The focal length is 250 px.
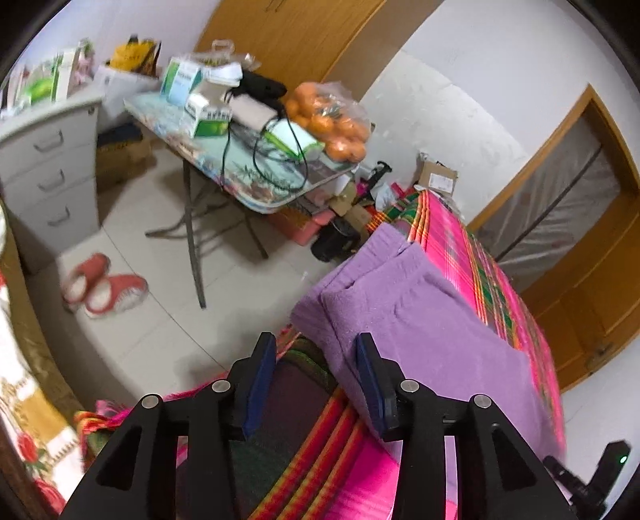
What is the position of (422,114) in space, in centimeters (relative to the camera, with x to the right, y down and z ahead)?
(57.7, -88.8, 106.4)

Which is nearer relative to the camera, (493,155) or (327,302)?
(327,302)

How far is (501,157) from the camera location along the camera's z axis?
0.972m

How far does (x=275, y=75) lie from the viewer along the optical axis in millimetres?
750

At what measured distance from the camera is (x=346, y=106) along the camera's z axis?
610mm

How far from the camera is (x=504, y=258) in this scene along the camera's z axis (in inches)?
57.74

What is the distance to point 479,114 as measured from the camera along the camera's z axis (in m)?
0.908

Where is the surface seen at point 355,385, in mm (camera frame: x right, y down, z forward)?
(18, 56, 114)

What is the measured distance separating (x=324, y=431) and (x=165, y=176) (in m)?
1.409

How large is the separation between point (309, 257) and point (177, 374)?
858 millimetres

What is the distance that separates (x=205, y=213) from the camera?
39.88 inches

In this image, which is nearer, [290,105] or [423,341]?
[423,341]

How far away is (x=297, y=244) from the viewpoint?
128.4cm

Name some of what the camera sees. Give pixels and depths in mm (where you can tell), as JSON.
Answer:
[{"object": "folded purple garment", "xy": [420, 304], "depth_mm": 179}, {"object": "grey drawer cabinet", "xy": [52, 168]}, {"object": "wooden door", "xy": [580, 280]}, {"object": "folding table", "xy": [256, 172], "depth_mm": 443}]

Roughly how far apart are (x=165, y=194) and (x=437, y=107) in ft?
4.938

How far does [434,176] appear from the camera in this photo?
3.630 feet

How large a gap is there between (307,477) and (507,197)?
156.4 cm
